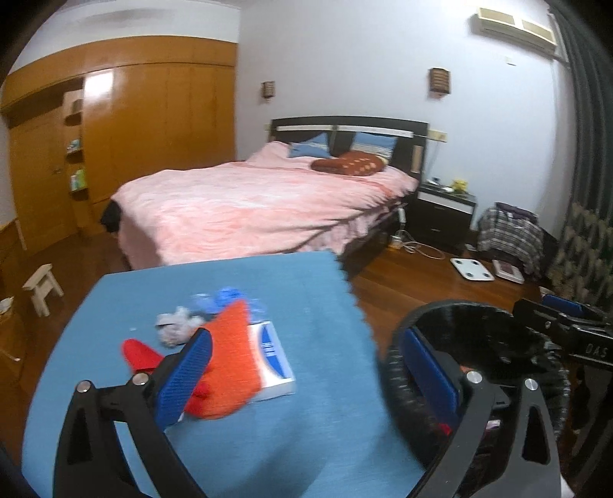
Pixel (170, 81) vs pixel (159, 265): how much deeper into the scene is the first?

55.1 inches.

Measured from the camera, is pixel (458, 336) farther than pixel (464, 111)?

No.

Estimate how far pixel (458, 336) lies from pixel (245, 383) in the physical scene.

15.0 inches.

closer one? pixel (291, 233) / pixel (461, 218)

Pixel (291, 233).

How far away does pixel (245, 383) sit from the point where this was shot?

8.2 inches.

